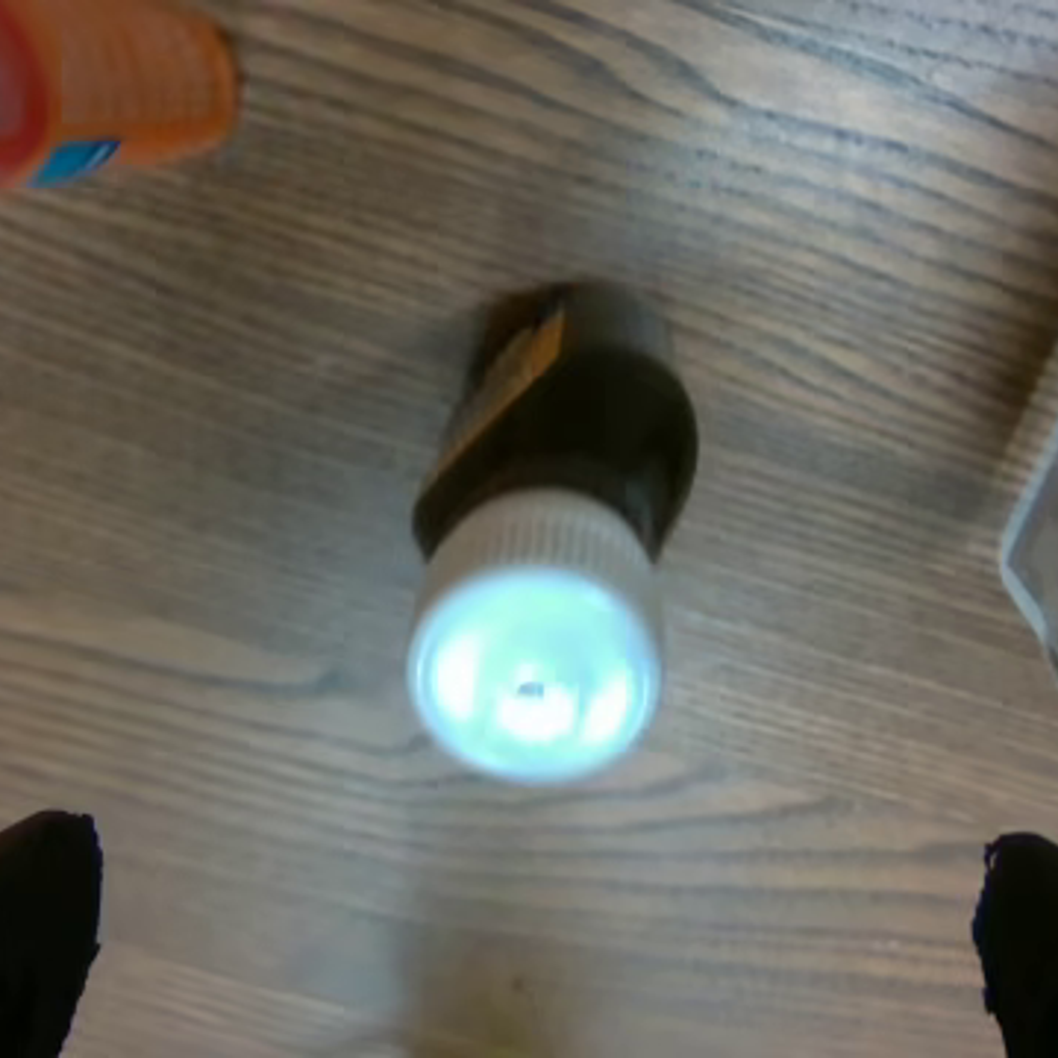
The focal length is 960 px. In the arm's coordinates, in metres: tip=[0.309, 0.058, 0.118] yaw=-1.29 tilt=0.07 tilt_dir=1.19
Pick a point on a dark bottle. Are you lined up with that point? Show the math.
Dark bottle: at (553, 495)
Where the gripper would land: (536, 769)
Offset right in the picture ~ 0.001 m
Offset up in the picture ~ 0.029 m
Picture right, in the arm's axes = (cos(yaw), sin(yaw)) = (cos(-1.29), sin(-1.29)) = (0.277, -0.961)
Picture up, in the arm's axes = (-sin(yaw), cos(yaw)) = (0.961, 0.277)
Move = offset right * picture right + offset up * picture up = 0.001 * (0.277, -0.961) + 0.029 * (0.961, 0.277) = (0.028, 0.007) m
Goal = tip + move = (0.309, 0.058) + (0.028, 0.007) = (0.337, 0.065) m
Length of the move = sqrt(0.028**2 + 0.007**2) = 0.029 m
Lined up (within 0.02 m)? 0.029 >= 0.02, so no
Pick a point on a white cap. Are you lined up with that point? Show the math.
White cap: at (536, 650)
Where the gripper would land: (536, 769)
Offset right in the picture ~ 0.001 m
Offset up in the picture ~ 0.016 m
Picture right, in the arm's axes = (cos(yaw), sin(yaw)) = (cos(-1.29), sin(-1.29)) = (0.277, -0.961)
Picture up, in the arm's axes = (-sin(yaw), cos(yaw)) = (0.961, 0.277)
Move = offset right * picture right + offset up * picture up = 0.001 * (0.277, -0.961) + 0.016 * (0.961, 0.277) = (0.016, 0.003) m
Goal = tip + move = (0.309, 0.058) + (0.016, 0.003) = (0.325, 0.061) m
Length of the move = sqrt(0.016**2 + 0.003**2) = 0.016 m
Lined up (within 0.02 m)? 0.016 < 0.02, so yes
